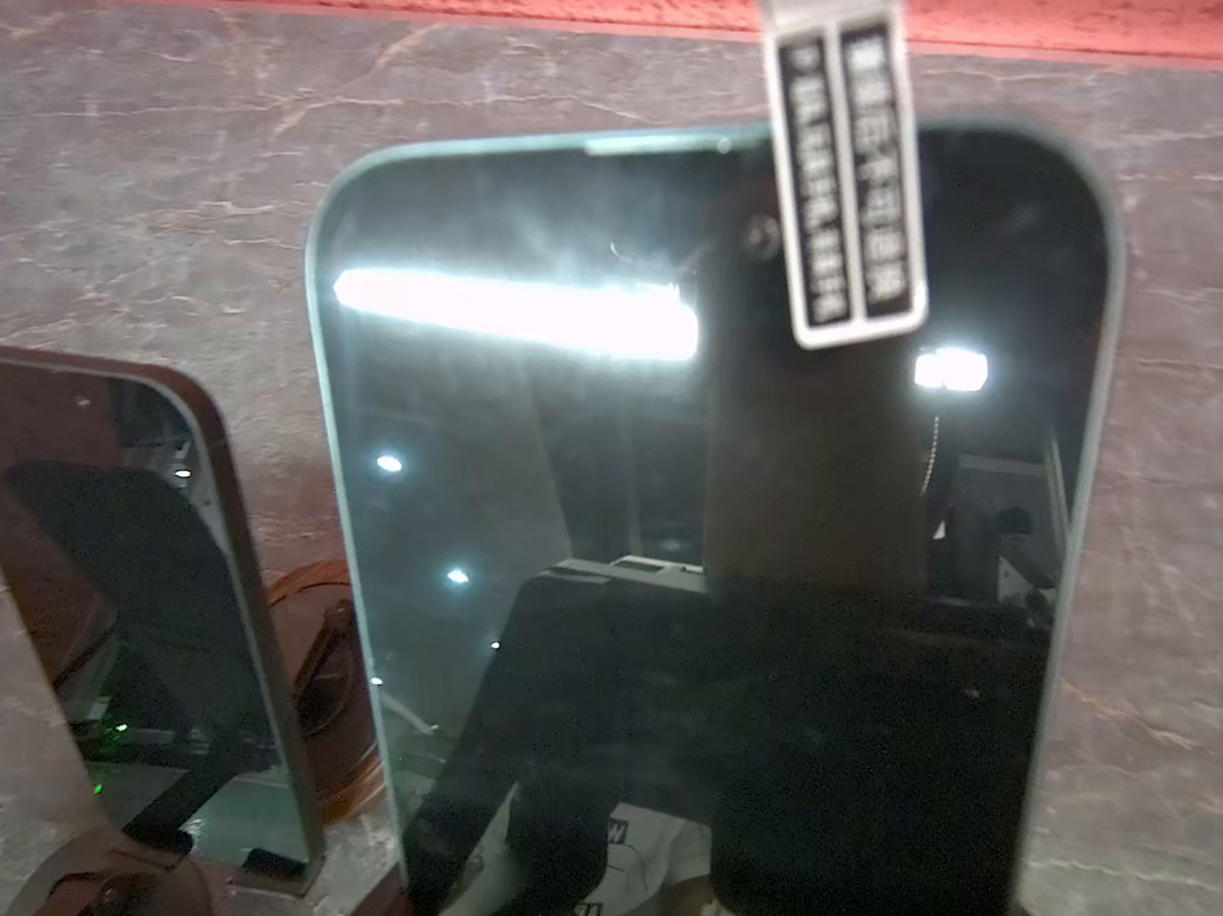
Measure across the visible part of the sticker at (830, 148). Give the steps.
Physical size ≈ 1.1 cm
Edge pixels: (775, 153), (916, 141)
Size in pixels = √((916 − 775)² + (153 − 141)²) = 142 px
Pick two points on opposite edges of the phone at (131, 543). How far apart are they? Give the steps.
Physical size ≈ 15.2 cm
Edge pixels: (50, 353), (279, 888)
Size in pixels = √((279 − 50)² + (888 − 353)²) = 582 px
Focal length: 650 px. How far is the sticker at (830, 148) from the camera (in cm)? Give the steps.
Depth = focal length × physical size / size in pixels = 650 × 1.1 / 142 = 5.0 cm
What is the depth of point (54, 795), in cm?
24.6
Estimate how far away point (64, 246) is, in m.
0.355
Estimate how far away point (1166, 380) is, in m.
0.256
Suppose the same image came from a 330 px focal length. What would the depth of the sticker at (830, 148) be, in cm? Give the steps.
Depth = focal length × physical size / size in pixels = 330 × 1.1 / 142 = 2.6 cm
